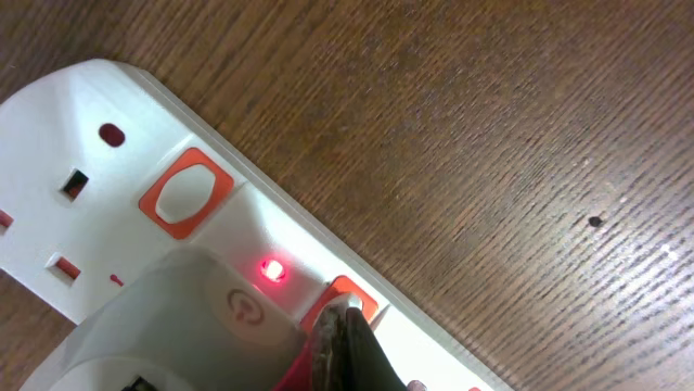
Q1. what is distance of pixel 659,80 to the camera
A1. 11.1 centimetres

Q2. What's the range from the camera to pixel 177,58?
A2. 11.5 centimetres

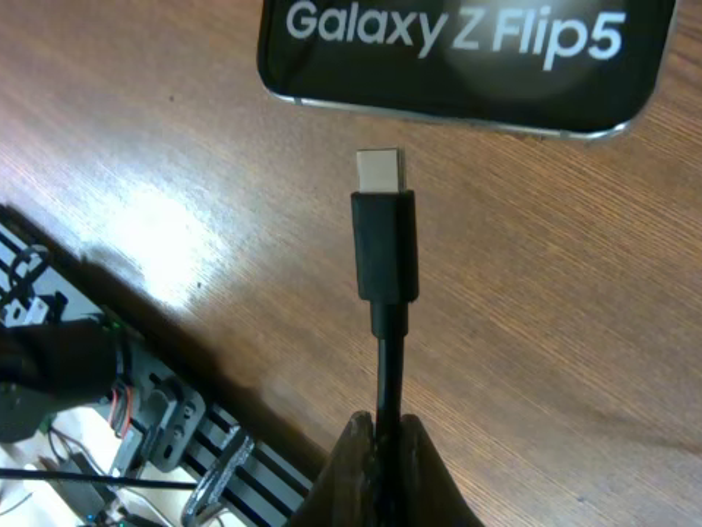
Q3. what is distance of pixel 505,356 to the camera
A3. 28.7 centimetres

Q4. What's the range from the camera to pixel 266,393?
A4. 35.0 centimetres

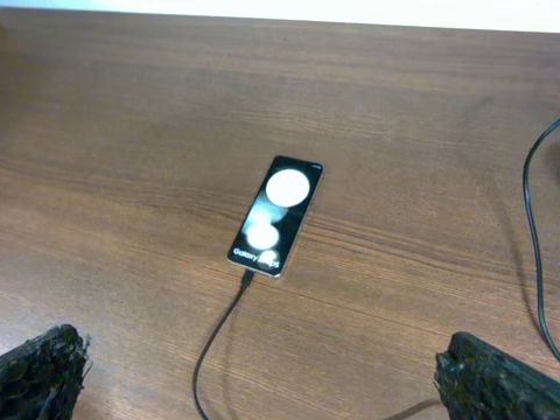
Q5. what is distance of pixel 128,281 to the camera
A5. 46.5 centimetres

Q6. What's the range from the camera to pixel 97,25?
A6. 77.5 centimetres

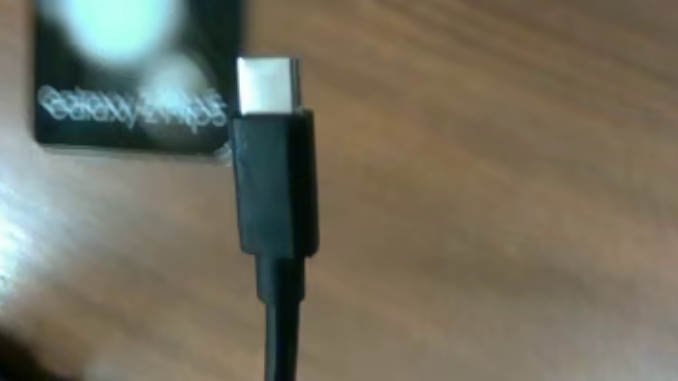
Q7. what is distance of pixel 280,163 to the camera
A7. 8.6 centimetres

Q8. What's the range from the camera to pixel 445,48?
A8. 38.7 centimetres

